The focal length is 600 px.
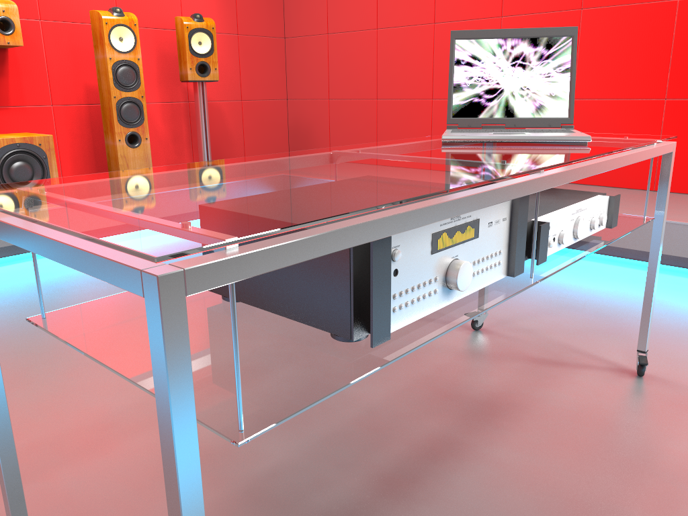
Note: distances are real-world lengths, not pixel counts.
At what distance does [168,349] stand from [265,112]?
472 centimetres

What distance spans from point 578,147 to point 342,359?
0.83m

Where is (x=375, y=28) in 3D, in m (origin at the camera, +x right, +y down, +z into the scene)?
(0.23, -1.69, 4.39)

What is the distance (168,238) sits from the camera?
0.54 m

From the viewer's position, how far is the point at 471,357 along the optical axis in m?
1.88

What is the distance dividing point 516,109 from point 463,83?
16 centimetres

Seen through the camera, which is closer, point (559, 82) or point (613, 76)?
point (559, 82)

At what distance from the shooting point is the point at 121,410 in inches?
62.9

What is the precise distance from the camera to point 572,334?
2.05 m

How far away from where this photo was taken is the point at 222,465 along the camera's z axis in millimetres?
1355

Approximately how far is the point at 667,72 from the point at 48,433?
3323 millimetres

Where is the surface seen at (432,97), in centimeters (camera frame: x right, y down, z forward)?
(62, -113, 419)

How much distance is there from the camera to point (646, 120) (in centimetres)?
331

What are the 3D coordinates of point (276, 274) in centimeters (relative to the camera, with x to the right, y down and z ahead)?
(-10, 2, 87)

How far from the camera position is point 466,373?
1.78 meters

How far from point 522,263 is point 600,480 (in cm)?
57

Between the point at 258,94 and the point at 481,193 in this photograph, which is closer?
the point at 481,193

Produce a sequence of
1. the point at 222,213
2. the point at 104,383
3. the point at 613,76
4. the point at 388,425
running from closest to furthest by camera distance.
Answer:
the point at 222,213
the point at 388,425
the point at 104,383
the point at 613,76

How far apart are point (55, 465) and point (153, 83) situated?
3393 mm

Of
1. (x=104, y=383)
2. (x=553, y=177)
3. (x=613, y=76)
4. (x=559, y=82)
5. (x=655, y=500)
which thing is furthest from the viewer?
(x=613, y=76)

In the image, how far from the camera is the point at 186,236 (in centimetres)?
54

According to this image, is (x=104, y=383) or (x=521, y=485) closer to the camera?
(x=521, y=485)

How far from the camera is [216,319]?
917 mm
